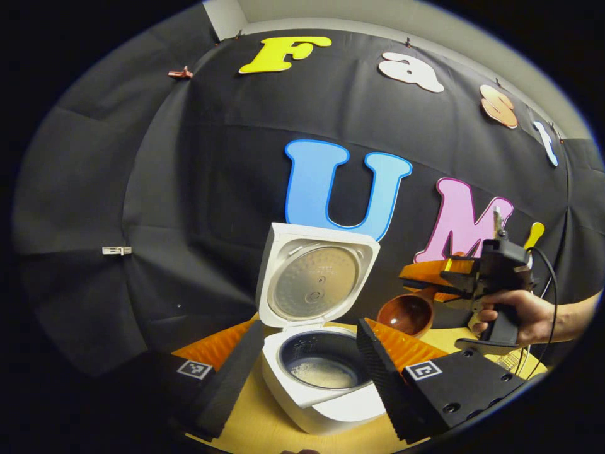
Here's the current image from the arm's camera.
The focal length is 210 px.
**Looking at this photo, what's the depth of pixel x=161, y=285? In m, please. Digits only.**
0.536

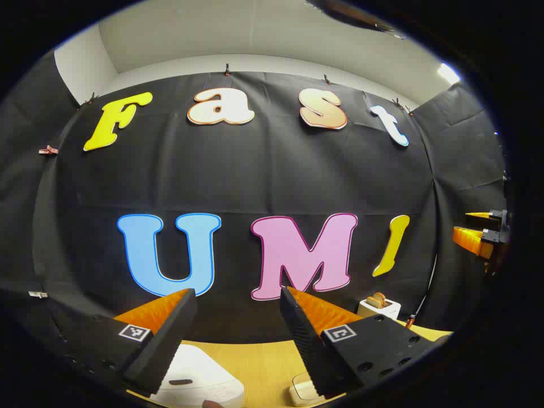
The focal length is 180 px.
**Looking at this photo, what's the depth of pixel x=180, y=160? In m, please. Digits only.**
0.471

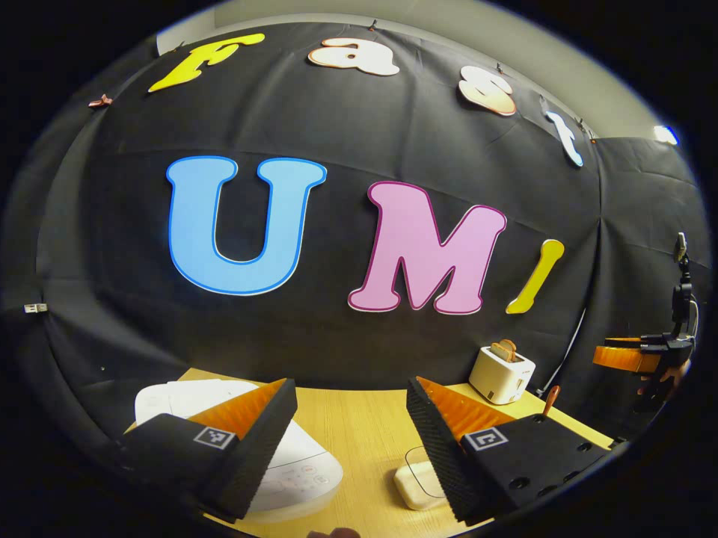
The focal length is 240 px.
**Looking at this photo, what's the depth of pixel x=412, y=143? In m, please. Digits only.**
0.430

